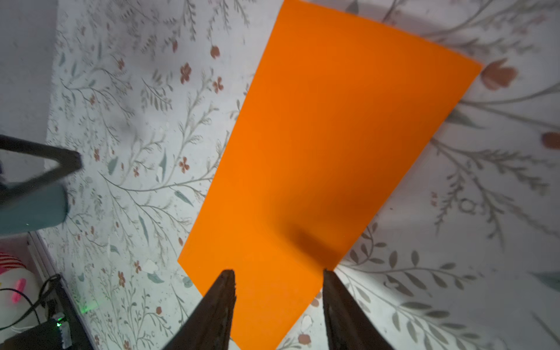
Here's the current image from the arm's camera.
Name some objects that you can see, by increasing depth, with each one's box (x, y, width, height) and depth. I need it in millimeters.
1. orange paper sheet: [179, 0, 302, 350], 106 mm
2. black cable: [0, 274, 62, 57], 352 mm

